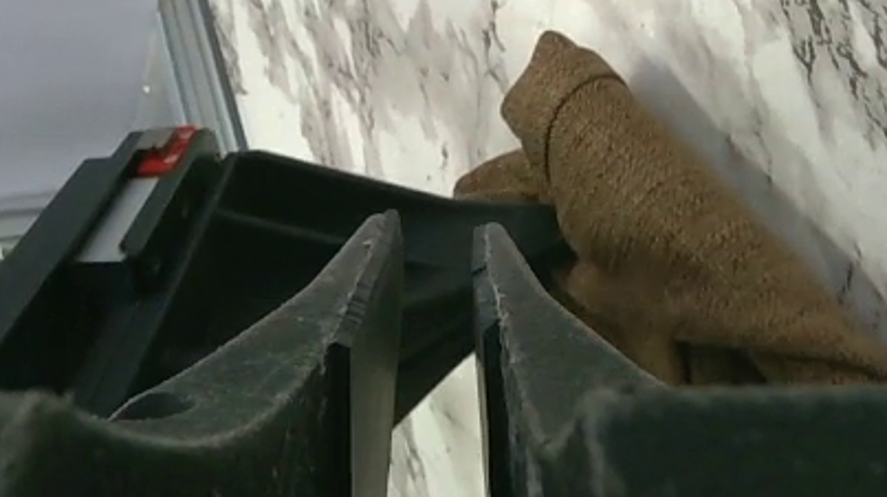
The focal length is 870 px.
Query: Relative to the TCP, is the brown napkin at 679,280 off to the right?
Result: Yep
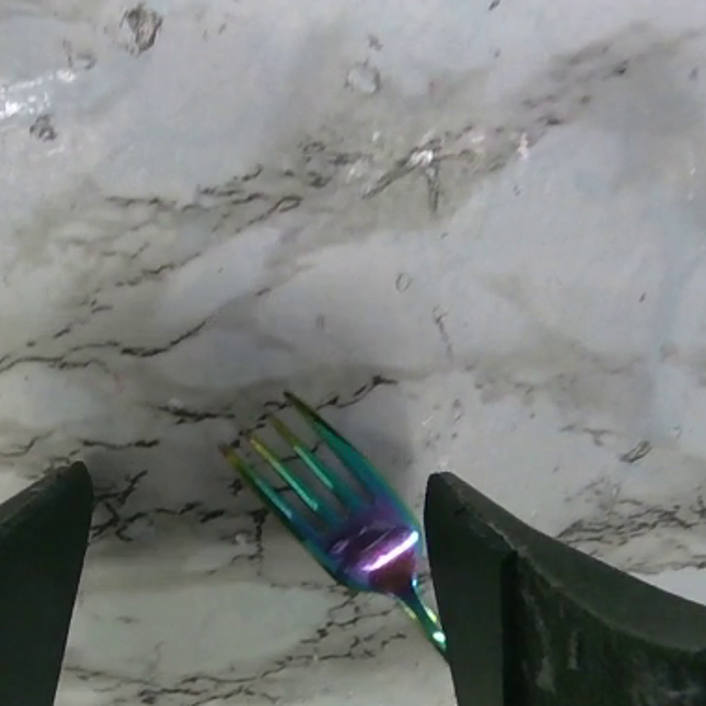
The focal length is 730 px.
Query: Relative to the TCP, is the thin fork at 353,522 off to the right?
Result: Yep
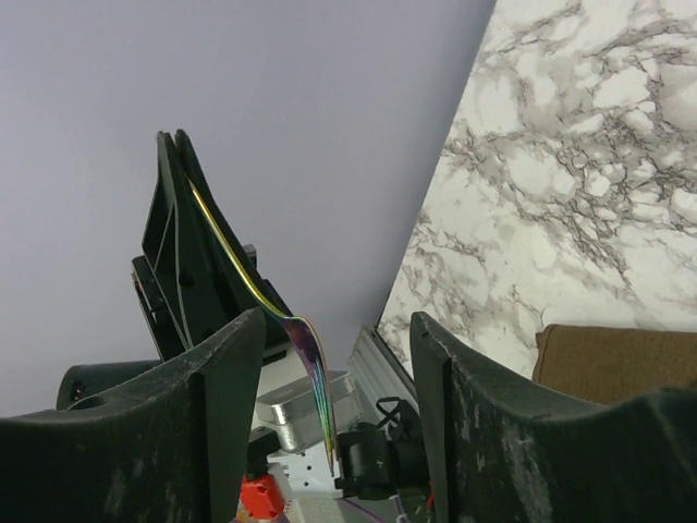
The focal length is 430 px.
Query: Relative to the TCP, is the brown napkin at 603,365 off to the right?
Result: Yep
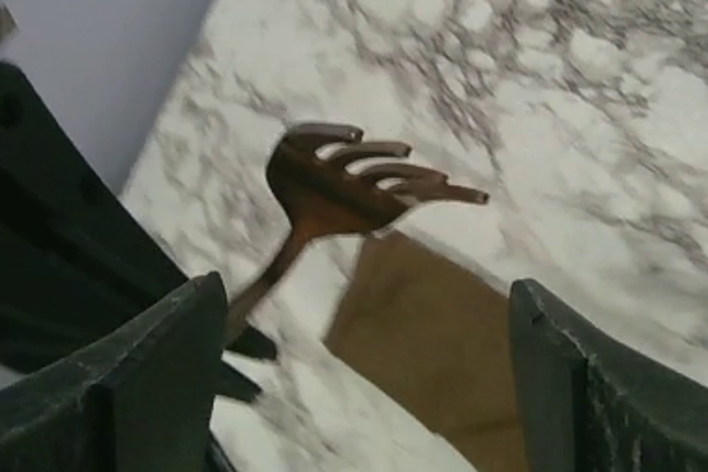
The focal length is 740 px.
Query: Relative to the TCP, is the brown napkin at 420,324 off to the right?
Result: Yep
